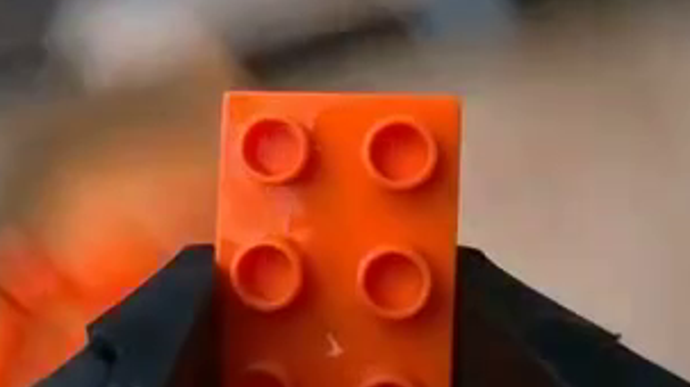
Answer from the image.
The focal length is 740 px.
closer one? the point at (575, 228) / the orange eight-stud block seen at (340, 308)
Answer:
orange eight-stud block seen at (340, 308)
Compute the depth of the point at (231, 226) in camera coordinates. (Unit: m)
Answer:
0.094
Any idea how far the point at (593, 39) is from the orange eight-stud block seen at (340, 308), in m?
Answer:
0.315
